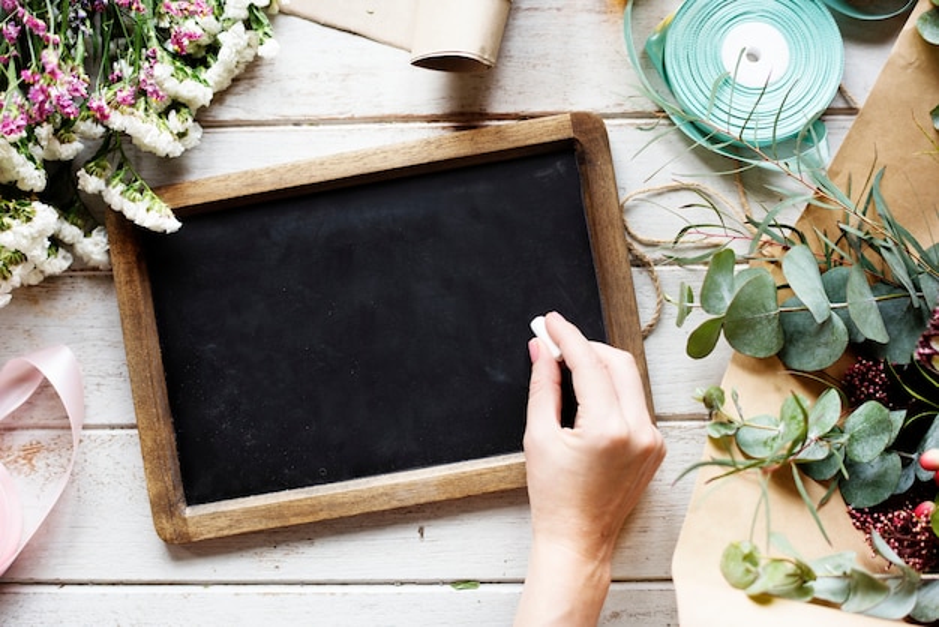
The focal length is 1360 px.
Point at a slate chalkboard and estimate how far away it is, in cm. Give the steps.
Position in the image: (357, 326)
Edge pixels: (141, 438), (614, 195)
Apparent size = √((614 − 141)² + (438 − 195)²) = 532 px
True size ≈ 32.5 cm
Distance = focal length × true size ÷ apparent size = 1360 × 32.5 ÷ 532 = 83.1 cm
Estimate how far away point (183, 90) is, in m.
0.788
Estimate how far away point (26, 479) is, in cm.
87.0
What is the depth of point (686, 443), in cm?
84.9
